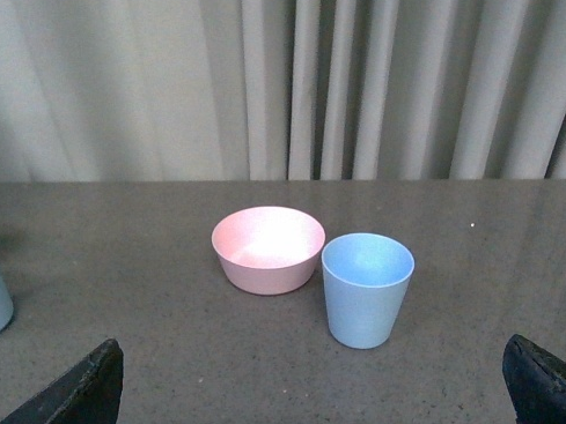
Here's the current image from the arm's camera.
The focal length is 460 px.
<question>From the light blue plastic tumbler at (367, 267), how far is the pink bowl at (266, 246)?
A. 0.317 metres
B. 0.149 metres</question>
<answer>B. 0.149 metres</answer>
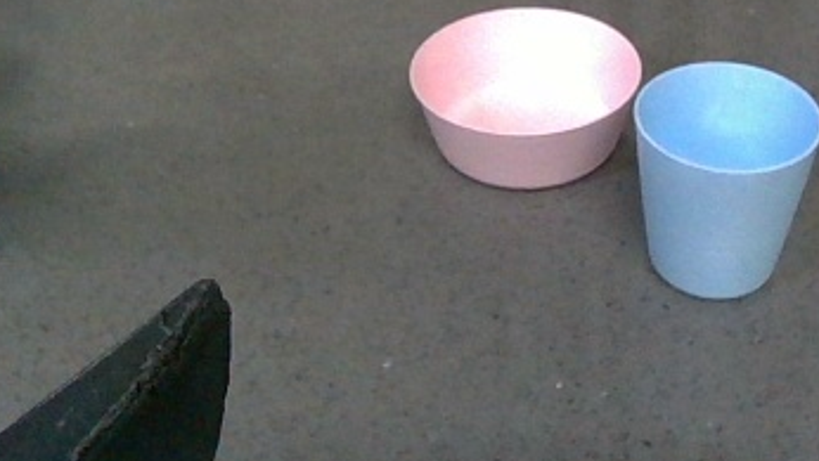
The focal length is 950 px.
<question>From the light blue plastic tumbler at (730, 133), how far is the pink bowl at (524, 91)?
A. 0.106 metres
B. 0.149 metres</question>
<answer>B. 0.149 metres</answer>
